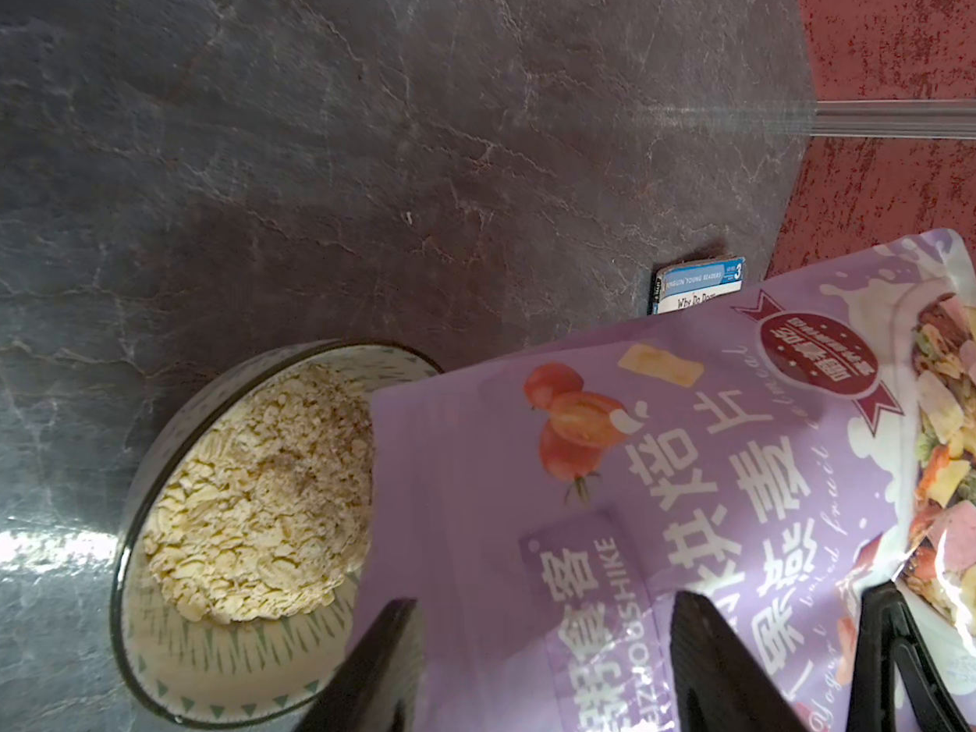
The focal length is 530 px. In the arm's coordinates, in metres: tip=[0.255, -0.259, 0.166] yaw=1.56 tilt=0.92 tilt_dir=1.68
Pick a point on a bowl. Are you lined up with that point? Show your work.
Bowl: at (212, 673)
Going straight down, the gripper lands at: (250, 416)
Gap right in the image ≈ -0.028 m
Gap up in the image ≈ -0.068 m
Image right, in the arm's axes = (cos(yaw), sin(yaw)) = (cos(1.56), sin(1.56)) = (0.011, 1.000)
Image up, in the arm's axes = (-sin(yaw), cos(yaw)) = (-1.000, 0.011)
Move = gap right × image right + gap up × image up = -0.028 × (0.011, 1.000) + (-0.068) × (-1.000, 0.011) = (0.068, -0.029) m
Target = tip + move = (0.255, -0.259) + (0.068, -0.029) = (0.323, -0.288) m
Length of the move = √(0.068² + (-0.029)²) = 0.074 m
Lined up (within 0.02 m)? 0.074 ≥ 0.02, so no
